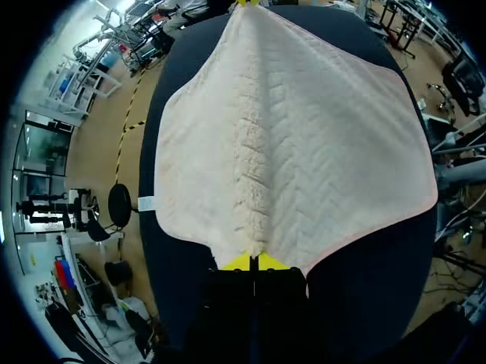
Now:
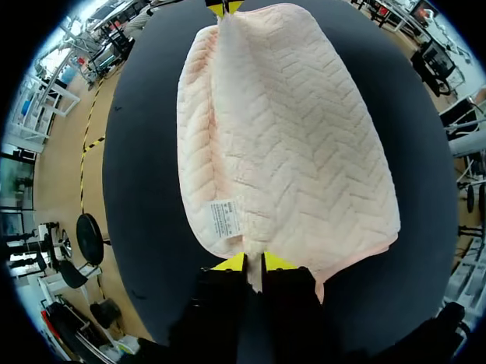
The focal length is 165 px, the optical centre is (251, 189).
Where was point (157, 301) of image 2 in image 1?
[154, 231]
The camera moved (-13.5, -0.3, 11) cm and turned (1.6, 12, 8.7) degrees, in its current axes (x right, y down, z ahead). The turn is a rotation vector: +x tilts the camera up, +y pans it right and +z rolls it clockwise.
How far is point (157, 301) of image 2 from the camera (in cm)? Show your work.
In image 1: (154, 231)
Lens distortion: too large to triangulate
Estimated depth: about 14.2 cm
